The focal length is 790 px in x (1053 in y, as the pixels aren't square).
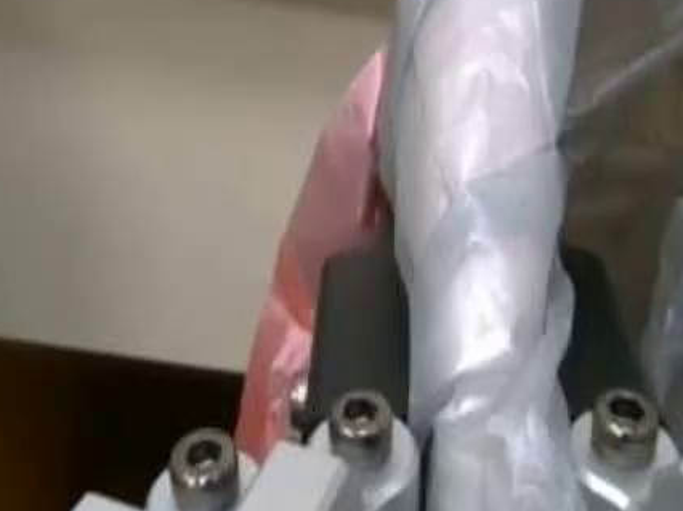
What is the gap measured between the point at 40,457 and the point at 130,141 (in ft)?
0.836

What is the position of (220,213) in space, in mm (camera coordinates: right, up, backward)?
(-48, 13, -314)

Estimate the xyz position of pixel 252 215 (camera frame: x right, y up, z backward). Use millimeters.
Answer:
(-35, 12, -313)

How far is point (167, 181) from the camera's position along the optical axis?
31.2cm

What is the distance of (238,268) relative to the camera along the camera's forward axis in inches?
12.71

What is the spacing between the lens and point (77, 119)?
0.306 metres

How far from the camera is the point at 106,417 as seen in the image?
64.3cm

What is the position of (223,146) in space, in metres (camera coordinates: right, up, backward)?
(-0.045, 0.032, -0.304)

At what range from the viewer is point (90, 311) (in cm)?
33.7

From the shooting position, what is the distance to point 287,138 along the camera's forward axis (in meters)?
0.300

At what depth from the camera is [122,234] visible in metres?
0.322

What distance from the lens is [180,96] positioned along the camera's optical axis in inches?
11.74

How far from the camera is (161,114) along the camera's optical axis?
0.301 metres
